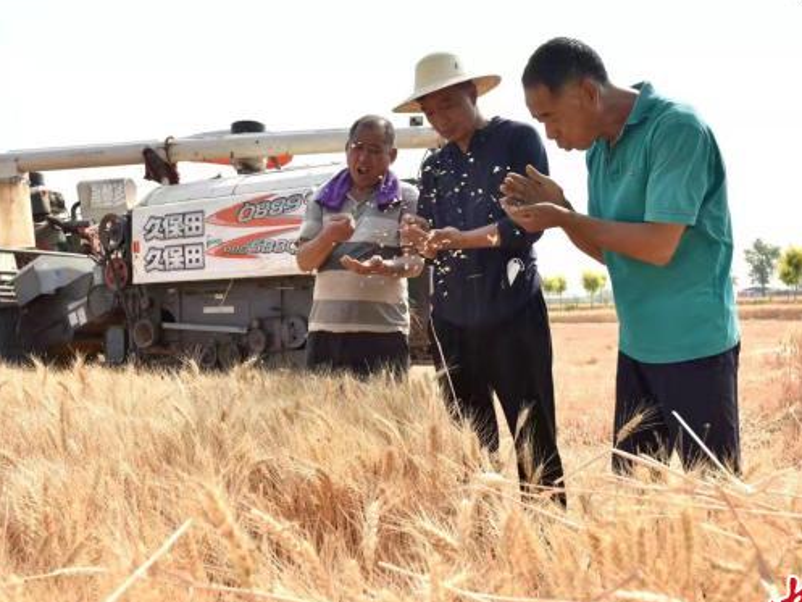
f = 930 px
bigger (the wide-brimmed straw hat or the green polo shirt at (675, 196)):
The green polo shirt.
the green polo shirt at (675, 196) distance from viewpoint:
7 feet.
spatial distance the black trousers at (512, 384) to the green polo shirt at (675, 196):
3 feet.
